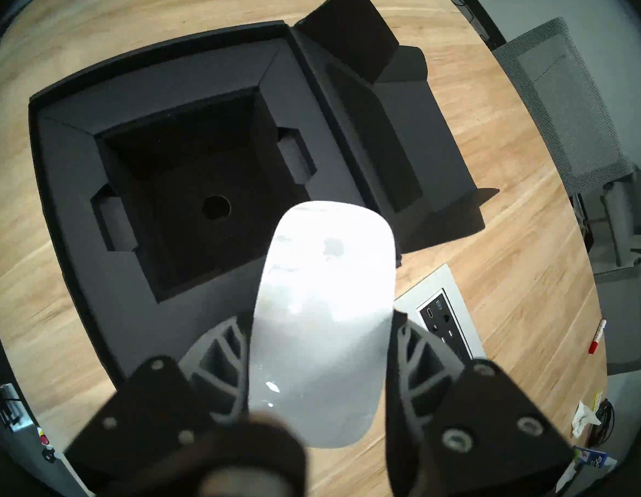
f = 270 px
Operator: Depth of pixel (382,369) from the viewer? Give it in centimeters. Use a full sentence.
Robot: Relative to the camera, pixel (382,369) sits at a depth of 10.2 centimetres.
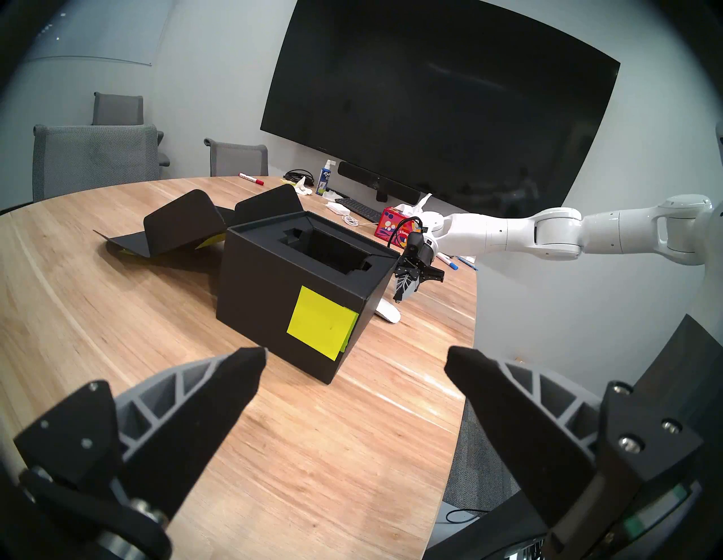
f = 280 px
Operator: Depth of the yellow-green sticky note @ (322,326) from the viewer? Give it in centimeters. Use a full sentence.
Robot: Relative to the camera, the yellow-green sticky note @ (322,326) sits at a depth of 34.9 centimetres.
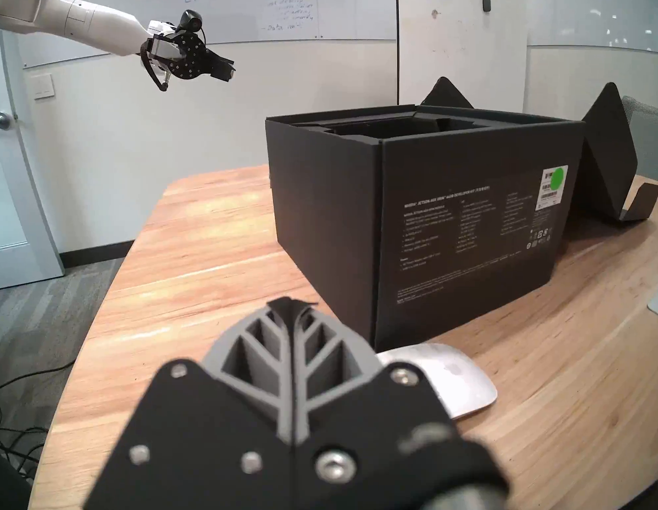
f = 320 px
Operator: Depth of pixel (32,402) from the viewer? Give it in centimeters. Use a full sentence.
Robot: Relative to the camera, pixel (32,402) sits at a depth of 95.0 centimetres.
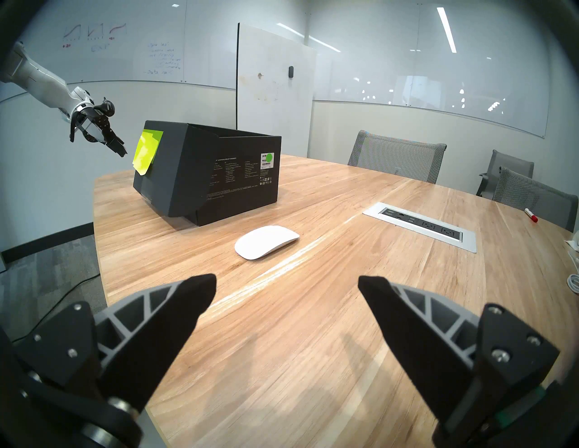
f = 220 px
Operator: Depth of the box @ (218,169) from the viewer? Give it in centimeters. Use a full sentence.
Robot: Relative to the camera, the box @ (218,169) sits at a depth of 39.0 centimetres.
